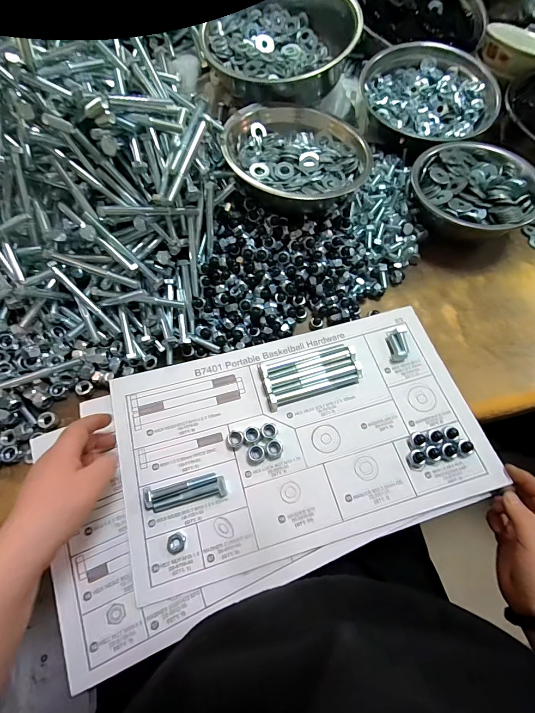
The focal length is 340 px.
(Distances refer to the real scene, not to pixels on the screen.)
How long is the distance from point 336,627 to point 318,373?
0.792 feet

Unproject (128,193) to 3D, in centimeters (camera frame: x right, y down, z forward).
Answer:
(-15.6, -18.4, 37.9)

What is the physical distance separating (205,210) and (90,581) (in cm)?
40.3

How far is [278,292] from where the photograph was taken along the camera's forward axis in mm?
428

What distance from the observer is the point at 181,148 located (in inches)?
14.53

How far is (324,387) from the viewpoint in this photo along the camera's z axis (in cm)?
39.0

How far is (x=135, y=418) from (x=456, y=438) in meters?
0.347

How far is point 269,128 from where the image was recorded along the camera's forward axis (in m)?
0.461

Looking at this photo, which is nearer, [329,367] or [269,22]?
[329,367]

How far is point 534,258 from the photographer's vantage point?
503 mm

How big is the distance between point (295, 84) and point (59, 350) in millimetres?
481

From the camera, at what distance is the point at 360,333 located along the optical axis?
42.0 cm

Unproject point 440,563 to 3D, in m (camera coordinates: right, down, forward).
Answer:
(0.254, 0.304, 0.494)

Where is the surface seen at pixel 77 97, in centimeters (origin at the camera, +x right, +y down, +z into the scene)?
(-18.3, -25.0, 32.5)

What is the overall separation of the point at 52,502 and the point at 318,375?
0.908ft

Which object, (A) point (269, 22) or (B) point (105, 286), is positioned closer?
(B) point (105, 286)

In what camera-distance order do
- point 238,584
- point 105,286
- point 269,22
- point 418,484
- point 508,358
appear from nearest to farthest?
point 238,584 < point 418,484 < point 105,286 < point 508,358 < point 269,22

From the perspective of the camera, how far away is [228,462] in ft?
1.161

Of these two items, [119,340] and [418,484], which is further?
[119,340]

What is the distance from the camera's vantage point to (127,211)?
37.0cm

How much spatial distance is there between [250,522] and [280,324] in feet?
0.752

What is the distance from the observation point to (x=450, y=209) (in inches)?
17.95

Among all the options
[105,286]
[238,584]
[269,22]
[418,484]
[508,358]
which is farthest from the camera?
[269,22]
